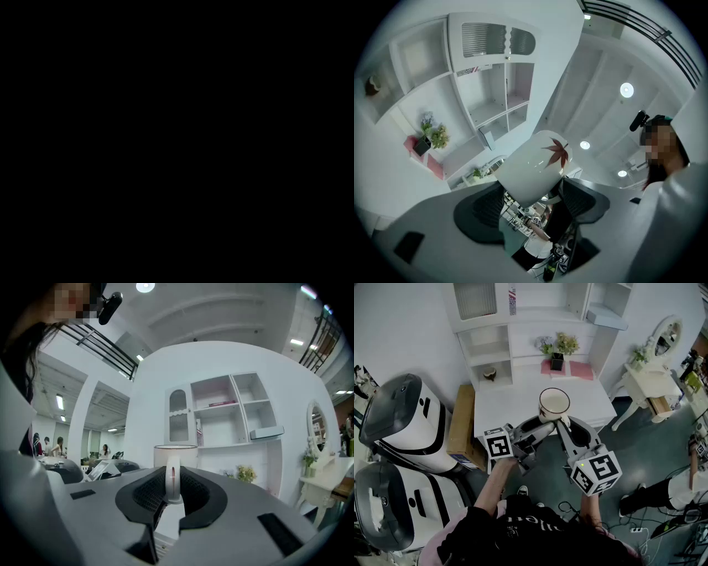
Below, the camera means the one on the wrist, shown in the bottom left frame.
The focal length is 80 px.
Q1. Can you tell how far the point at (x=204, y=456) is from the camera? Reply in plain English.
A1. Approximately 82.3 cm.

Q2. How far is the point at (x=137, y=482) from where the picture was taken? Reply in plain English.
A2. The depth is 6.3 cm.

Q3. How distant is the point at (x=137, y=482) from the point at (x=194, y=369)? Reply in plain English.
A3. About 140.6 cm.

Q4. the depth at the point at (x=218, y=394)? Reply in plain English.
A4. The depth is 89.7 cm.

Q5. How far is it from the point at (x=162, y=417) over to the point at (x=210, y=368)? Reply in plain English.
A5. About 97.4 cm.

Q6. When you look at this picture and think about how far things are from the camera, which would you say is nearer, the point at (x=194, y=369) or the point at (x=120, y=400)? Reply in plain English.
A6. I'd say the point at (x=194, y=369).

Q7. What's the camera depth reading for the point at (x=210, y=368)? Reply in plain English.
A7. 100.3 cm from the camera.

